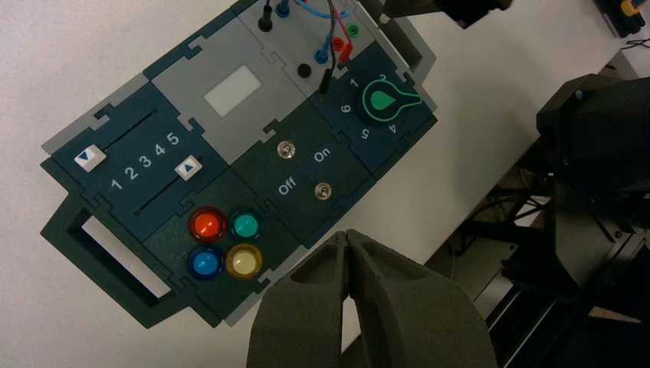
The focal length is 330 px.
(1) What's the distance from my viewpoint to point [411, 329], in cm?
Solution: About 7.0 centimeters
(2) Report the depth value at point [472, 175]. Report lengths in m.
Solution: About 0.486 meters
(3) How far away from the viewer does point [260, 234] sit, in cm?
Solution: About 31.5 centimeters
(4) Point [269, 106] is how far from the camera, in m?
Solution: About 0.319 meters
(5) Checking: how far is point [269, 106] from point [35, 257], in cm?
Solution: About 28.9 centimeters
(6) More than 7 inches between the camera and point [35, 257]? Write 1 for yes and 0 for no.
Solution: 1
